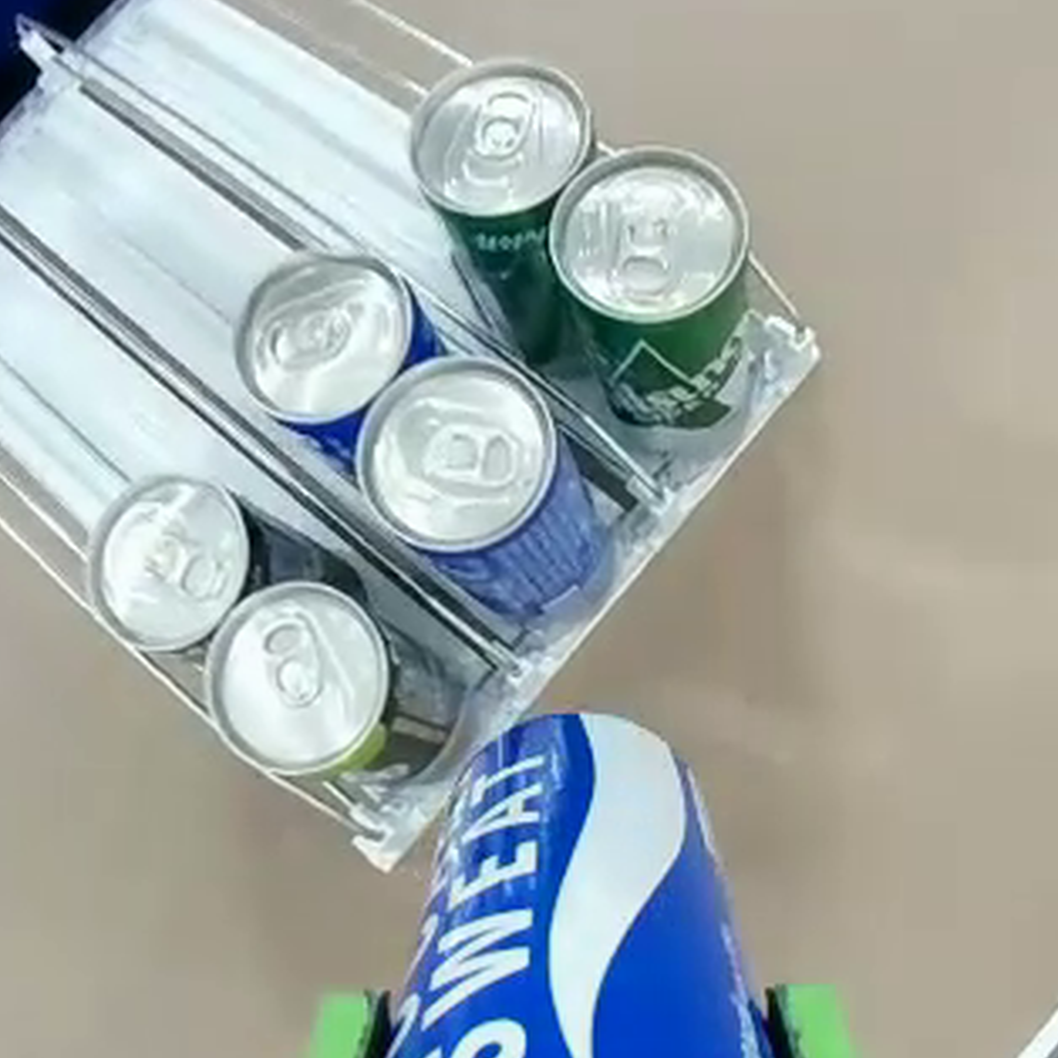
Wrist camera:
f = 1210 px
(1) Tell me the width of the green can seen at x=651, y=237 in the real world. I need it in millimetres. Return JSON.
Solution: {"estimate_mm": 45}
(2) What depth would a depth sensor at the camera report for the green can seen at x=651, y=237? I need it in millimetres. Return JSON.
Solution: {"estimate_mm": 304}
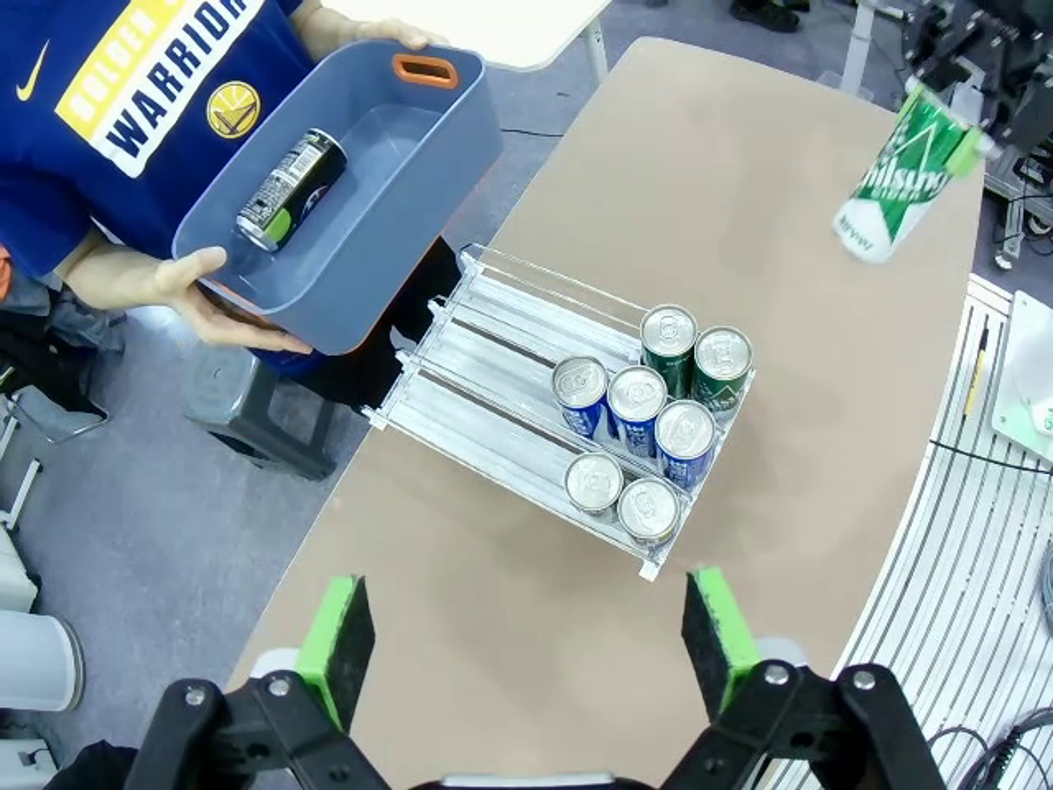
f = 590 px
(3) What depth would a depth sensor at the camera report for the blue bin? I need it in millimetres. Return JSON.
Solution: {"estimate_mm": 582}
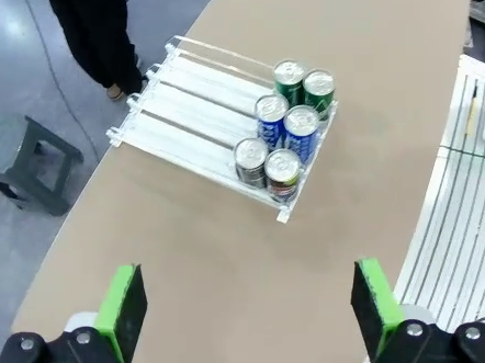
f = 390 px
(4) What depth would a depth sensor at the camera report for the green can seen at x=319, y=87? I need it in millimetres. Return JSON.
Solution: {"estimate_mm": 614}
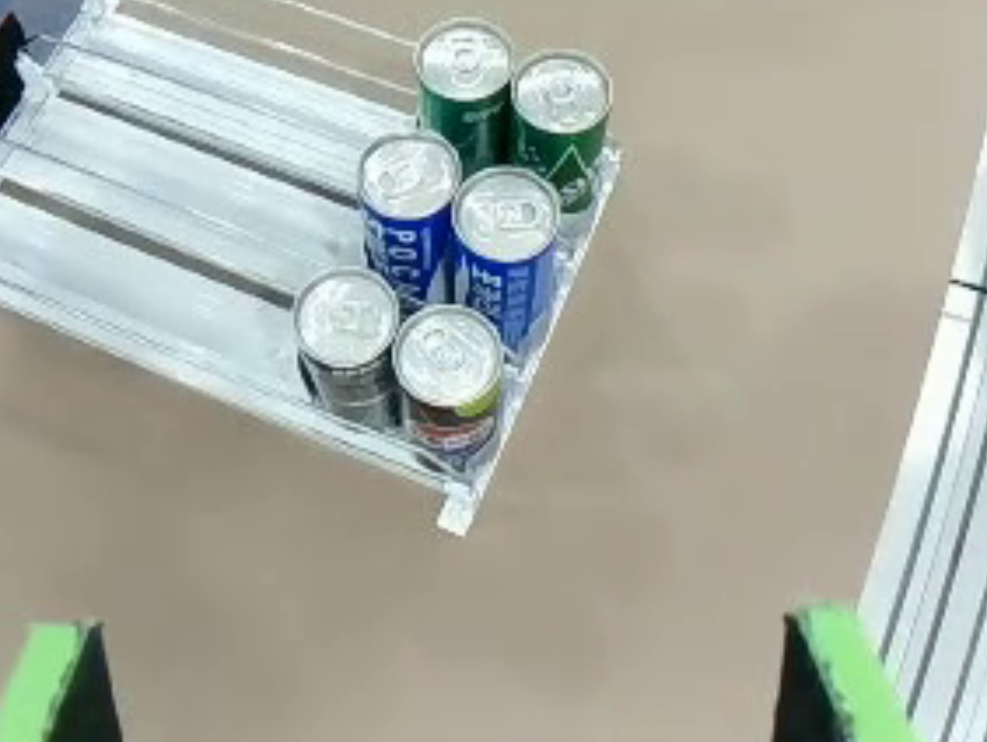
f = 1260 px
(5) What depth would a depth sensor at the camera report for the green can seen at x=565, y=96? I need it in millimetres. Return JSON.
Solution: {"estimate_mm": 631}
